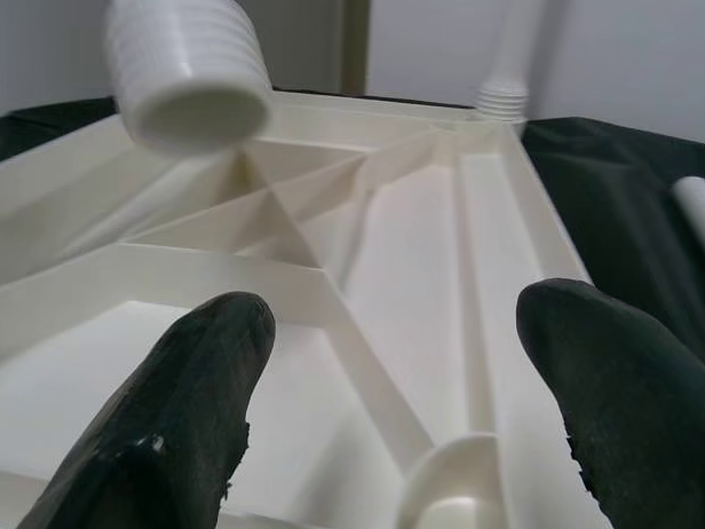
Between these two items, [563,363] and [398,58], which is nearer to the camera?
[563,363]

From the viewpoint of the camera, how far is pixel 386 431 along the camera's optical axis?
173 millimetres

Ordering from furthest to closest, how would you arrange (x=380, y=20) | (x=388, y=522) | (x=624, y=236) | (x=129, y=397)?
(x=380, y=20) → (x=624, y=236) → (x=388, y=522) → (x=129, y=397)

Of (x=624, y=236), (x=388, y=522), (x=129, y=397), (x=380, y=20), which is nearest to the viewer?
(x=129, y=397)

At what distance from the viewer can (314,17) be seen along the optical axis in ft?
2.759

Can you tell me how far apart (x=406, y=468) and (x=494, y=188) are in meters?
0.265

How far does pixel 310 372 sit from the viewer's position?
7.89 inches

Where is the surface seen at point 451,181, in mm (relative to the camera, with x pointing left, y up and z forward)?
(-85, 71, 397)

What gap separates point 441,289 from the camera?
0.877ft

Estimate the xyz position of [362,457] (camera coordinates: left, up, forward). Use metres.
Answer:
(-0.003, -0.067, 0.163)

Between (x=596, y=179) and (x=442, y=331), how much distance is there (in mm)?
287

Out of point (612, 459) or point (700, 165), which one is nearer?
point (612, 459)

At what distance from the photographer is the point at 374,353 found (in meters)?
0.203

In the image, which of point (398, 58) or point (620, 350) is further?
point (398, 58)

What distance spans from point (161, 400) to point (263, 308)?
0.038 metres

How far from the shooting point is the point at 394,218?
34.1 cm

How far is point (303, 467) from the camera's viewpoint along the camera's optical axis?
0.158 metres

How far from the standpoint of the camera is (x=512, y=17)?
0.453 meters

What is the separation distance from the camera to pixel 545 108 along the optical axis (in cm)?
46.7

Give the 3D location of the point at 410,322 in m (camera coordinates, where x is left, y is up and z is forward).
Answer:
(-0.029, -0.029, 0.235)

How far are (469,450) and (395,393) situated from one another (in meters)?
0.039

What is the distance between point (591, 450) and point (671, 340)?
0.021m

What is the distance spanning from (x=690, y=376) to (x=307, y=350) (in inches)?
6.53
